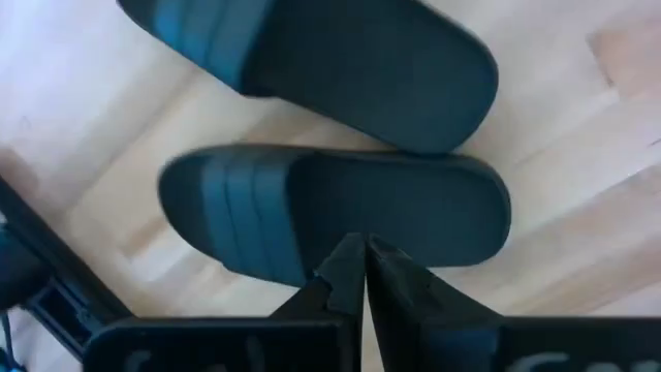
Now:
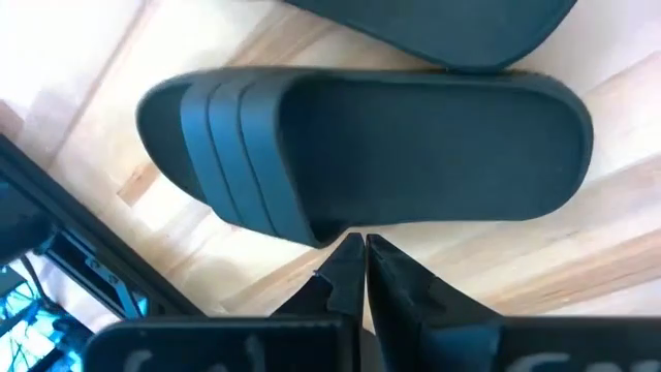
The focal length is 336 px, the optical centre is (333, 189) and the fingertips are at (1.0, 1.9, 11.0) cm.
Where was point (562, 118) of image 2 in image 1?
[488, 192]
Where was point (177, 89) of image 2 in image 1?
[197, 159]
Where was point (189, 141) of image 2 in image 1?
[207, 201]
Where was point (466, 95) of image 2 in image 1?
[418, 171]
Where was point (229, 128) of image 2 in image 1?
[244, 191]
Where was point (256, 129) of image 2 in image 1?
[267, 192]
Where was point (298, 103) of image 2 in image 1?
[300, 174]
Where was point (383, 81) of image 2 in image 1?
[361, 159]
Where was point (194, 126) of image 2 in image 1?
[213, 189]
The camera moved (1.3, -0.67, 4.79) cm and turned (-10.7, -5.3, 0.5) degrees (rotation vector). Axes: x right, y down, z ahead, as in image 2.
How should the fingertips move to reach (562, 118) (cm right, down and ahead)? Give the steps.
In image 1: (488, 192)
Lens distortion: small
Without the rotation = (488, 192) rotated by (10.7, 5.3, -0.5) degrees = (530, 126)
Disparity in x = 530 - 562 = -32 px
Pixels from centre = 530 - 333 = 197 px
Depth = (focal length · move right - pixels from centre · move ahead) / disparity = (336 · 1.3 - 197 · 4.79) / (-32) = (436.8 - 943.63) / (-32) = -506.83 / (-32) = 15.8 cm
Right of the camera = (x - centre x) · depth / focal length = (562 - 333) · 15.8 / 336 = 10.8 cm
Down from the camera = (y - centre y) · depth / focal length = (118 - 189) · 15.8 / 336 = -3.3 cm
Offset = (right, down, depth) - fingertips = (10.8, -3.3, 15.8) - (1.0, 1.9, 11.0) = (9.8, -5.2, 4.8) cm
Between the fingers? no
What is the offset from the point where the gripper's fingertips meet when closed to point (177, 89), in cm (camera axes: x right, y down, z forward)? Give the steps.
In image 1: (197, 159)
Lens distortion: small
Without the rotation = (197, 159) rotated by (10.7, 5.3, -0.5) degrees = (228, 97)
Disparity in x = 228 - 177 = 51 px
Pixels from centre = 228 - 333 = -105 px
Depth = (focal length · move right - pixels from centre · move ahead) / disparity = (336 · 1.3 - (-105) · 4.79) / 51 = (436.8 - (-502.95)) / 51 = 939.75 / 51 = 18.4 cm
Right of the camera = (x - centre x) · depth / focal length = (177 - 333) · 18.4 / 336 = -8.5 cm
Down from the camera = (y - centre y) · depth / focal length = (89 - 189) · 18.4 / 336 = -5.5 cm
Offset = (right, down, depth) - fingertips = (-8.5, -5.5, 18.4) - (1.0, 1.9, 11.0) = (-9.5, -7.4, 7.4) cm
Between the fingers? no
